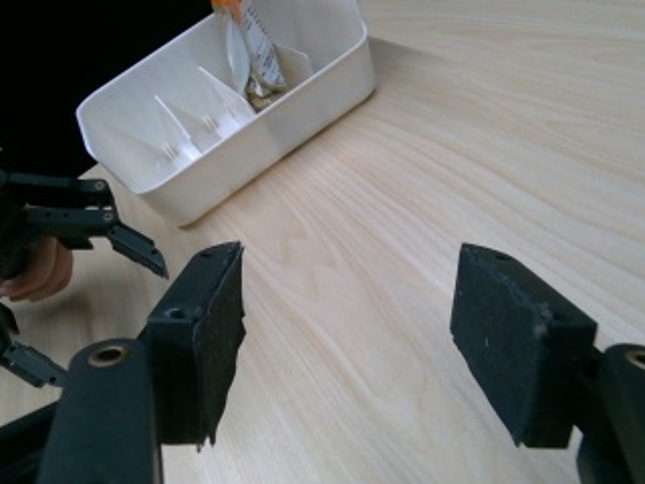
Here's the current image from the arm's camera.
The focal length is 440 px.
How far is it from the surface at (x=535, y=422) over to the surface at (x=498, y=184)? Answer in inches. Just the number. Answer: 8.3
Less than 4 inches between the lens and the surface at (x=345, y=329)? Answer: nope
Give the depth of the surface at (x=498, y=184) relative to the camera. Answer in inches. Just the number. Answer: 10.3
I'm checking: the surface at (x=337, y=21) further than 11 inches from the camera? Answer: yep
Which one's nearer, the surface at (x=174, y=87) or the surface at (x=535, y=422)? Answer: surface at (x=535, y=422)
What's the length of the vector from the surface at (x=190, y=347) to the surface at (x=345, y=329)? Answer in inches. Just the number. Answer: 6.9
